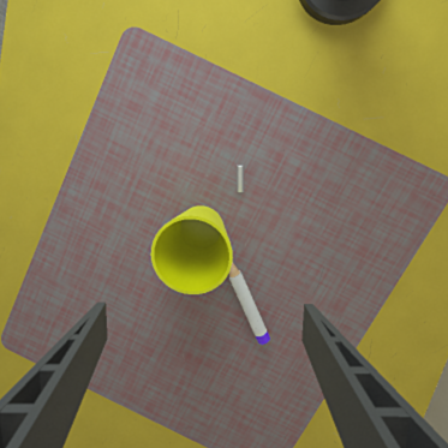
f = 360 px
How far forward until the jaws are level with the marker? Use a full sentence. In the gripper's forward direction, the gap from the tips to the marker measures 10.2 inches.
How far forward until the jaws are level with the driver bit? Use a full sentence. In the gripper's forward direction, the gap from the tips to the driver bit measures 10.7 inches.
How far forward until the jaws are level with the cup? Use a full sentence. In the gripper's forward direction, the gap from the tips to the cup measures 10.4 inches.
How far forward until the jaws are level with the point at (130,305)? Use a full sentence. In the gripper's forward direction, the gap from the tips to the point at (130,305) measures 11.2 inches.
Is the cup on the left or right of the gripper as seen in the photo? Use a full sentence. With the gripper as reference, the cup sits to the left.
In the tool frame, what is the left/right and up/down move toward the driver bit? Use a full sentence. In the wrist camera view, aligning the jaws with the driver bit takes a move of 1.6 inches to the right and 0.4 inches up.
